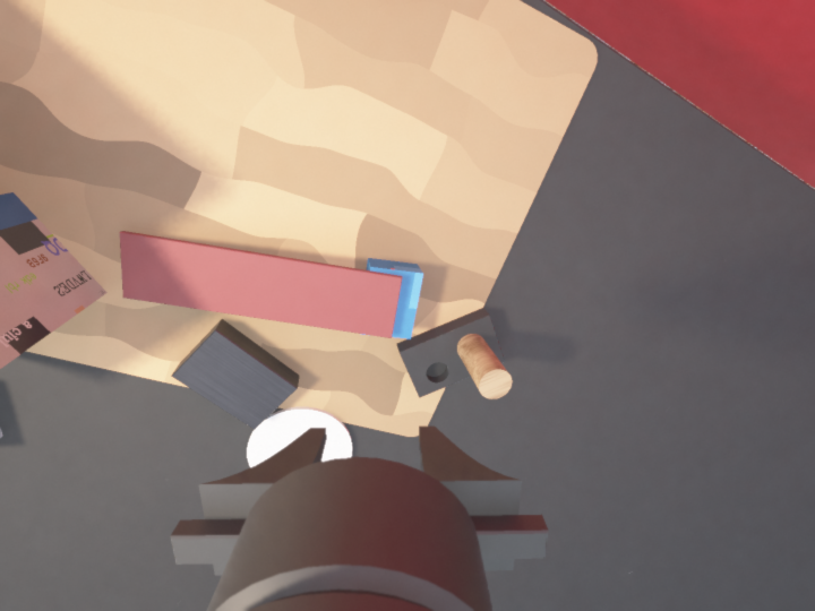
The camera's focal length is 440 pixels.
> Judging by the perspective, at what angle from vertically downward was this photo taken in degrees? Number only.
23
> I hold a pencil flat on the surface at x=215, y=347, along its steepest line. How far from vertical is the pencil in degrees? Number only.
90
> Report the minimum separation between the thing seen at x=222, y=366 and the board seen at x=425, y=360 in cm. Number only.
8.2
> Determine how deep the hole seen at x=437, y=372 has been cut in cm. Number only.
1.0
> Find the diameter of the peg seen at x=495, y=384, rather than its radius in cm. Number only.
2.3
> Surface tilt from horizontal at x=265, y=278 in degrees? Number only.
8
